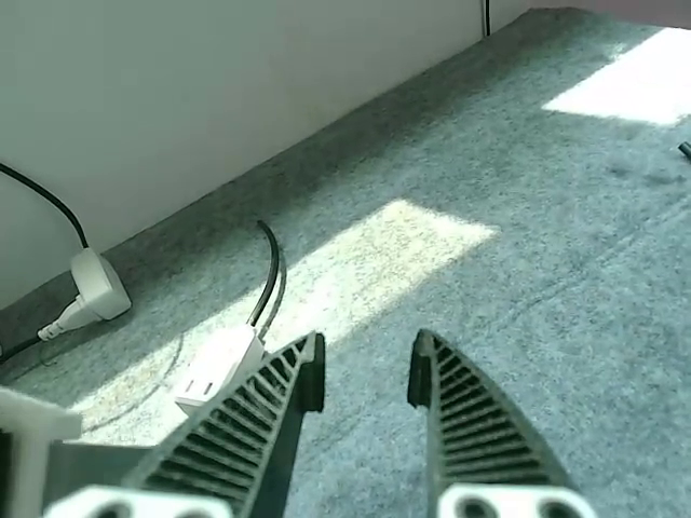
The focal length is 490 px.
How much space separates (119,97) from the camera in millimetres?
384

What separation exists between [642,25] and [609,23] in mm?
32

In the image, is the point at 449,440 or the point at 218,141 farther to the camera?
the point at 218,141

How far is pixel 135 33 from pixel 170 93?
0.159 feet

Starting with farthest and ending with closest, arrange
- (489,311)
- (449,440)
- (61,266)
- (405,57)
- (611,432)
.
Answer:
(405,57) > (61,266) > (489,311) > (611,432) > (449,440)

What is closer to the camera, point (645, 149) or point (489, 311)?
point (489, 311)

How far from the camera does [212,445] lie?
0.281ft

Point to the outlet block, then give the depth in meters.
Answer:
[220,370], 0.254 meters

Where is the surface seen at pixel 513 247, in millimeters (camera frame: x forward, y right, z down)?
(279, 89, -7)

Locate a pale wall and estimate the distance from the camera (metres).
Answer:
(216, 98), 0.420 metres

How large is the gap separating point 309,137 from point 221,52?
10.8 cm

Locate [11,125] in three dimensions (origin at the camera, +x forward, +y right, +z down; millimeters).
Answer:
(357, -255, -99)

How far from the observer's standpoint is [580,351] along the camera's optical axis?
221mm

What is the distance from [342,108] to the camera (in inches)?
18.96

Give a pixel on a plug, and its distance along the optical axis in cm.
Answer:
(93, 285), 33.9 cm

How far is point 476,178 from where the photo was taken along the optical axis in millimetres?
339

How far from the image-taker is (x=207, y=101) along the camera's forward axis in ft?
1.37

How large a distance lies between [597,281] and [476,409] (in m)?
0.18

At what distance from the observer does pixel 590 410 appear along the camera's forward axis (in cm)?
20.0

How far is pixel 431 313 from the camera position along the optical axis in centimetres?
26.3
